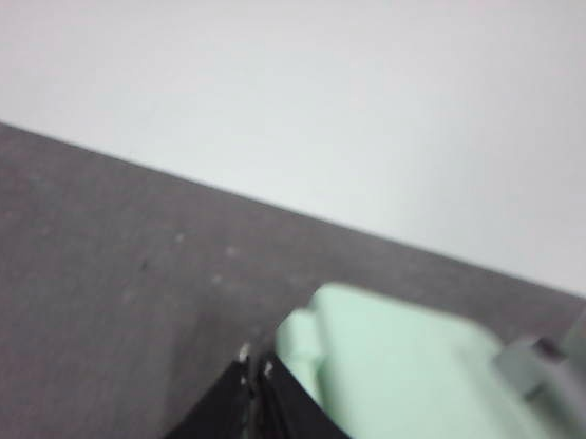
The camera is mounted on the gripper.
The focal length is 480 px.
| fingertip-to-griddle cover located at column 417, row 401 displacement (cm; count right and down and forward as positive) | +9.7, +11.6, +13.8 |
